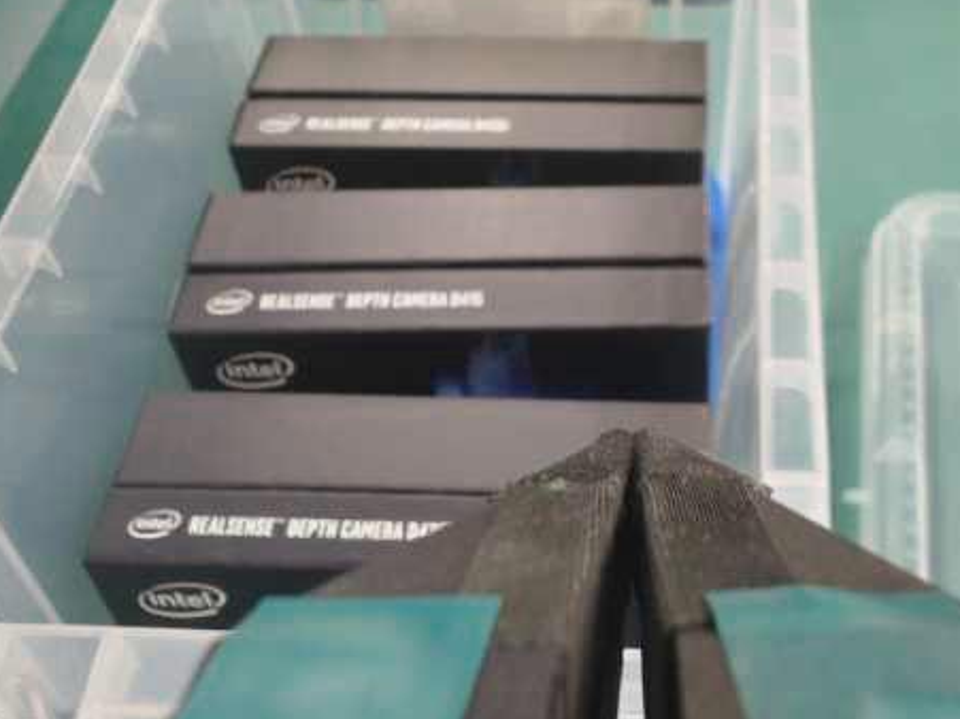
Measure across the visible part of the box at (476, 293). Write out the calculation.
True span ≈ 14.2 cm
Edges: (179, 293), (707, 293)
Span in pixels = 707 − 179 = 528 px
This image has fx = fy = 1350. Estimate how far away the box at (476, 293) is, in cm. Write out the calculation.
Depth = focal length × true span / span in pixels = 1350 × 14.2 / 528 = 36.3 cm
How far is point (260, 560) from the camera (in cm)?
30.7
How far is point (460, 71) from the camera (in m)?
0.426
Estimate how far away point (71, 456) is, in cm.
32.7
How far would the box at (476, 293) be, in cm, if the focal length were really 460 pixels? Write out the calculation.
Depth = focal length × true span / span in pixels = 460 × 14.2 / 528 = 12.4 cm
